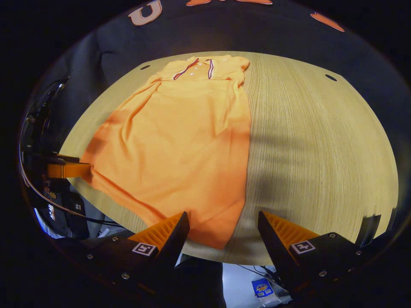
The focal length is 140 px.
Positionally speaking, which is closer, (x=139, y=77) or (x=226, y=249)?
(x=226, y=249)

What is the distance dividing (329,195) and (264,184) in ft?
0.310

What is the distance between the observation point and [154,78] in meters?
0.318

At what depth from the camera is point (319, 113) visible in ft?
0.603

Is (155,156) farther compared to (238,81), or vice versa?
(238,81)

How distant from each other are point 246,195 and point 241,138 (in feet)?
0.262

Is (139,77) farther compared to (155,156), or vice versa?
(139,77)

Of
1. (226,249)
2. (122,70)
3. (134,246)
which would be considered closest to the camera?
(134,246)

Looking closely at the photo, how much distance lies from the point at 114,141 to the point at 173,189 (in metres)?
0.155

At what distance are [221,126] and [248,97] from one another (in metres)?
0.105

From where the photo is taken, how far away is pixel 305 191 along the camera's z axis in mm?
125

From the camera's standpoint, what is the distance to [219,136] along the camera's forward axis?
0.576ft

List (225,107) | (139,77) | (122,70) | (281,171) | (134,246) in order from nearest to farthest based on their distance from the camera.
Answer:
(134,246) → (281,171) → (225,107) → (139,77) → (122,70)

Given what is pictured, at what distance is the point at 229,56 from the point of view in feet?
1.184

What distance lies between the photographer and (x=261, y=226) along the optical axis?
11.1 cm

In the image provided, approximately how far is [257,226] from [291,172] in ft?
0.271

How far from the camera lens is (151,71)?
420mm

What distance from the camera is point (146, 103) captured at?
251 mm

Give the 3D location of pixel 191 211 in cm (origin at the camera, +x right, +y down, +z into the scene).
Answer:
(-1.7, 6.9, 13.6)

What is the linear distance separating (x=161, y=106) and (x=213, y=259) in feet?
0.910

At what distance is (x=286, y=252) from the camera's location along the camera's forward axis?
0.181ft

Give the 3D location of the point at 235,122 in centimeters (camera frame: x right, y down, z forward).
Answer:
(4.1, -5.1, 18.5)

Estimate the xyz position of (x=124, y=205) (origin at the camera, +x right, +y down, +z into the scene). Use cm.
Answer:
(-11.1, 7.6, 15.0)
